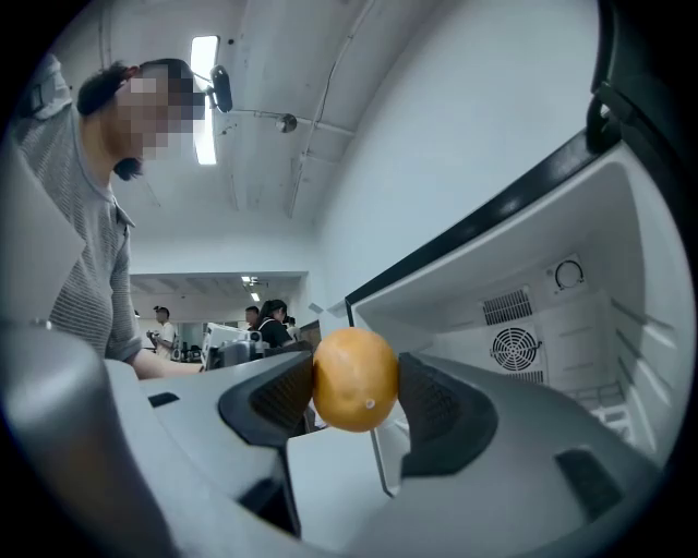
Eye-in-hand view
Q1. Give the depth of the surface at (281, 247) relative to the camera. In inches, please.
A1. About 96.8 inches.

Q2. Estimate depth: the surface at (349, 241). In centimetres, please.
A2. About 169.1 centimetres.

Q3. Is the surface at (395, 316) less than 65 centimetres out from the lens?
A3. Yes.

